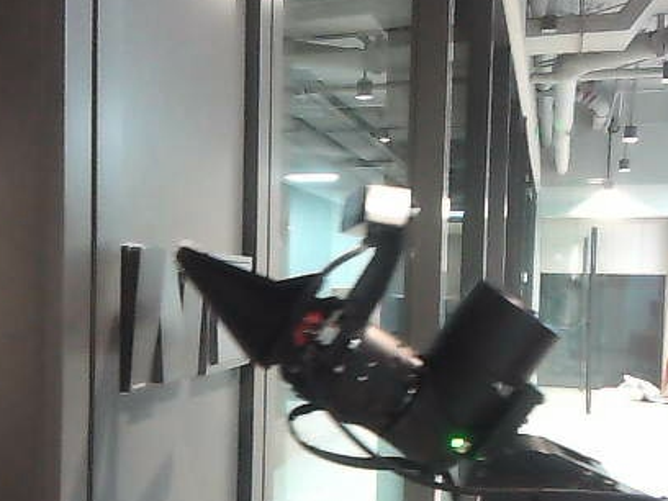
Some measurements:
Is the spot at (x=54, y=472) nearer the camera than the spot at (x=485, y=411) is? Write 1 for yes and 0 for no. 1
Find the real distance, not the image one, between the spot at (x=485, y=411) and the spot at (x=43, y=182). Use millimeters. A rough figure will do. Just the number. 260
Is the spot at (x=45, y=287) further back in the scene than the spot at (x=649, y=274)? Write 1 for yes and 0 for no. 0
How far is the spot at (x=40, y=297) from me, looking through this camera (millimeters)? A rough figure will do. Just the number. 357
How far is the spot at (x=43, y=182) from me, looking through this camera (millimeters)? A rough figure will do. Just the number. 357
What's the distance to the spot at (x=493, y=460) from the camera position (millimeters)? A rough figure will do. Just the number. 406
